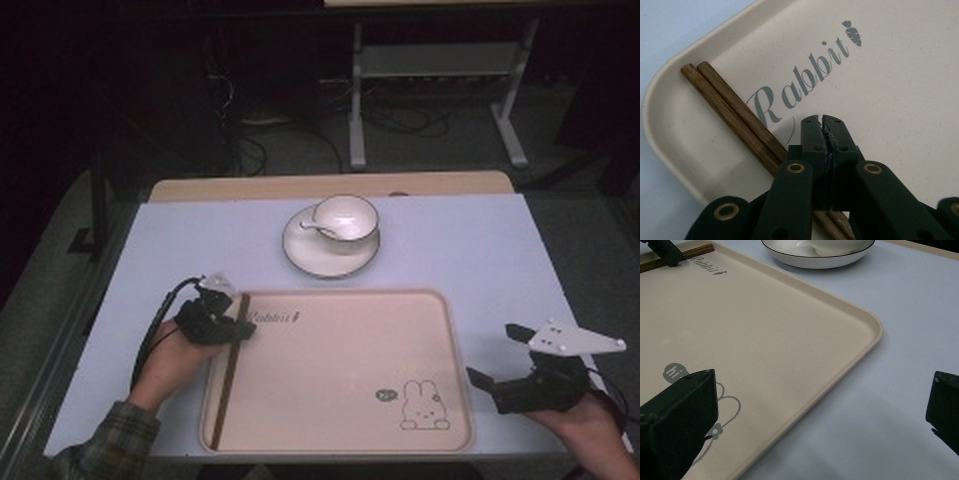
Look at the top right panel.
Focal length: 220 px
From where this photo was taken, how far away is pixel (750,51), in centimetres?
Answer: 12.7 centimetres or so.
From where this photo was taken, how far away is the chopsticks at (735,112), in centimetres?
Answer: 11.2 centimetres or so.
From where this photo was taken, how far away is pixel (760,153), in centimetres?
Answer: 10.7 centimetres or so.
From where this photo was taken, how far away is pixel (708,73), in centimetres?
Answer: 11.5 centimetres or so.
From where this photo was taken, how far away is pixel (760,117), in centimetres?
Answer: 11.6 centimetres or so.
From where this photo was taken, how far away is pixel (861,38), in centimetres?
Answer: 14.0 centimetres or so.
